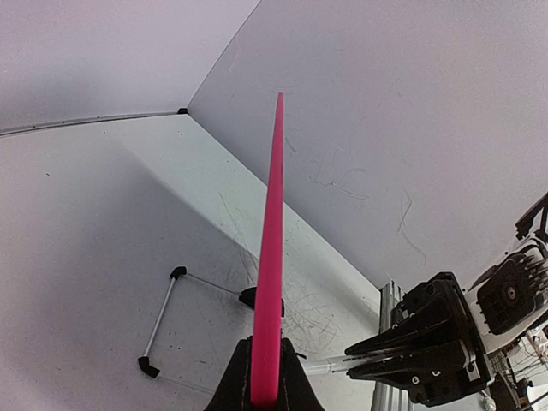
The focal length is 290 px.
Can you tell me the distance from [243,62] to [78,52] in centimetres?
43.1

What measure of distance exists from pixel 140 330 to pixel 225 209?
30.5cm

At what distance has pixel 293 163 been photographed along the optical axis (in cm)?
72.3

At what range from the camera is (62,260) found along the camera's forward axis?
27.1cm

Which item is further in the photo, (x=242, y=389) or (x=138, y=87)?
(x=138, y=87)

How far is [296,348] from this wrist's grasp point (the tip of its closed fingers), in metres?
0.350

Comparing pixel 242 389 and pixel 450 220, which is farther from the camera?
pixel 450 220

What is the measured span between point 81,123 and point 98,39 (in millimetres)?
161

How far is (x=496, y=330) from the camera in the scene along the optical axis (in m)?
0.130

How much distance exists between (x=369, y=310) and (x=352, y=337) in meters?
0.130

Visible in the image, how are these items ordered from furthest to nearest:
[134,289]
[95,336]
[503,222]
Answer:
[503,222] → [134,289] → [95,336]

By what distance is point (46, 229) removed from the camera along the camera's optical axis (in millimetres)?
280

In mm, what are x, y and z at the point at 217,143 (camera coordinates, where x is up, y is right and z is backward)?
(147, -129, -739)

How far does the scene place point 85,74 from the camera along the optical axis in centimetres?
41.8

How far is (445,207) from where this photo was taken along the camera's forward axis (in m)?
0.614

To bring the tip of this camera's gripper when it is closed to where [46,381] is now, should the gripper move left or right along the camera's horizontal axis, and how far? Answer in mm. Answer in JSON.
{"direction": "left", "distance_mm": 197}

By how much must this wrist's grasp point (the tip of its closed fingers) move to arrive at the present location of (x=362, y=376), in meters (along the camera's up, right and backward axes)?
(-0.060, 0.061, -0.062)

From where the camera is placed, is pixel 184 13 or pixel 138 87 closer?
pixel 184 13

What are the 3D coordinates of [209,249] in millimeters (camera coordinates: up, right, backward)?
(-77, -89, -444)

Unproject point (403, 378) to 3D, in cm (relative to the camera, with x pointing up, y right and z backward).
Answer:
(-13.3, 10.2, -17.3)

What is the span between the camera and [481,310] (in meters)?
0.146

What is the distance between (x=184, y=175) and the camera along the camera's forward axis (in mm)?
546

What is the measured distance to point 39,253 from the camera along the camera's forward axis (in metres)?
0.255

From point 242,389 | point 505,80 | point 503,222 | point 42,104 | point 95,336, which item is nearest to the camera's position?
point 242,389

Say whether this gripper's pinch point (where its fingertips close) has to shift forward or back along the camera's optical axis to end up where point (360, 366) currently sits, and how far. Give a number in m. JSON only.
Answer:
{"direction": "forward", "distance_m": 0.062}

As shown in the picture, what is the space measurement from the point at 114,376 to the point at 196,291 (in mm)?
165

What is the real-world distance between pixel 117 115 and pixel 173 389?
1.804ft
